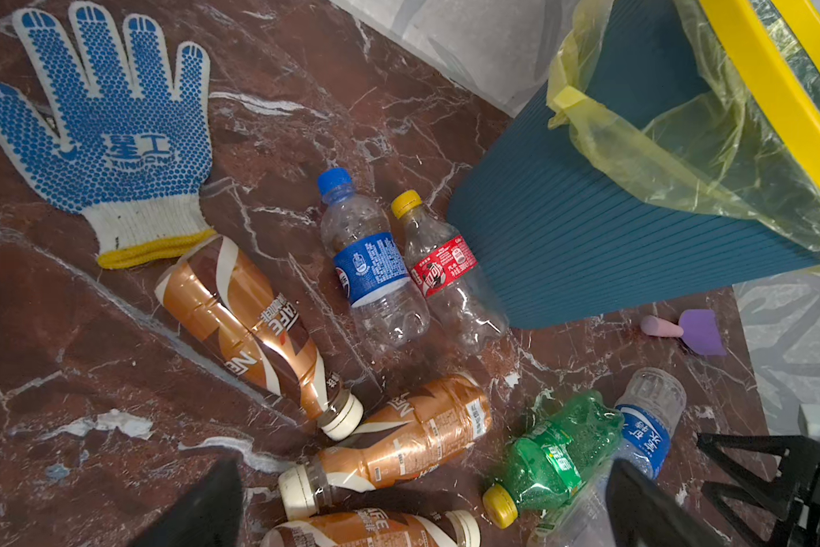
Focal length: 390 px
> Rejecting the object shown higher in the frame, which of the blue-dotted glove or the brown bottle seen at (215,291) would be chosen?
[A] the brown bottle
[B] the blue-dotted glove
A
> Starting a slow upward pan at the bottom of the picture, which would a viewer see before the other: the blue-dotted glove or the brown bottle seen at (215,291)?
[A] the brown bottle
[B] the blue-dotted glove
A
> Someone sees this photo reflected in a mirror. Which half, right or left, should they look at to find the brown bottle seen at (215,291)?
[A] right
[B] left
A
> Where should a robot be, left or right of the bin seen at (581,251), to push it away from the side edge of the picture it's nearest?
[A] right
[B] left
A
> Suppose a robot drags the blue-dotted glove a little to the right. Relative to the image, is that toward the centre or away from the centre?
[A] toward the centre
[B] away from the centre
A
